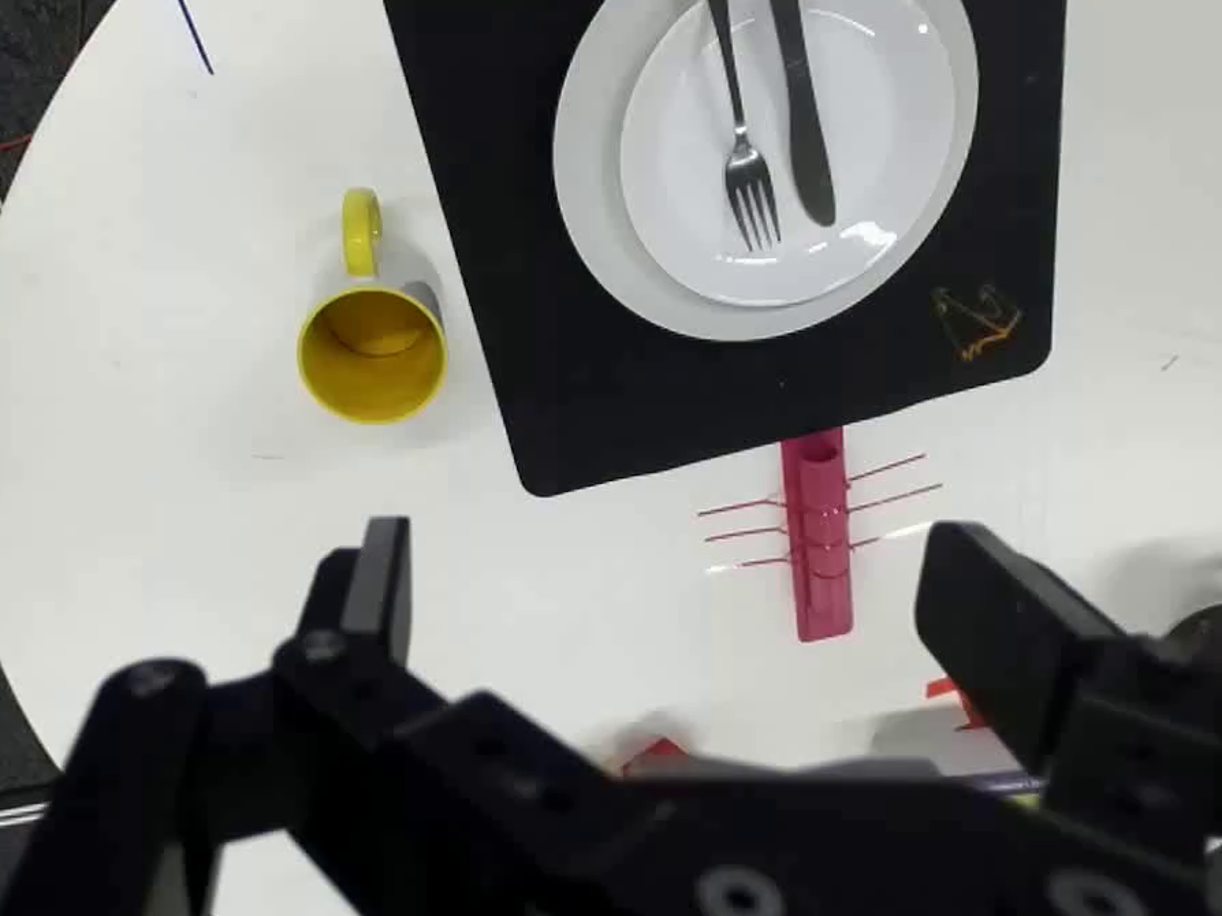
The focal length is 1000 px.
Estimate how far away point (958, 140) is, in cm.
55.4
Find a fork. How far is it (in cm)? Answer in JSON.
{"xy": [744, 168], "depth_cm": 56.5}
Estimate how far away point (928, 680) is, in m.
0.784
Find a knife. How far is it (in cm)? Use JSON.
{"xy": [811, 172], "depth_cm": 56.5}
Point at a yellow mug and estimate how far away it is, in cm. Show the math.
Location: (373, 353)
Edge pixels: (327, 294), (444, 333)
Size in the image = √((444 - 327)² + (333 - 294)²) = 123 px
Actual size ≈ 7.3 cm
Distance = focal length · actual size / size in the image = 1000 · 7.3 / 123 = 59.3 cm
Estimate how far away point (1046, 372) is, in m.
0.655
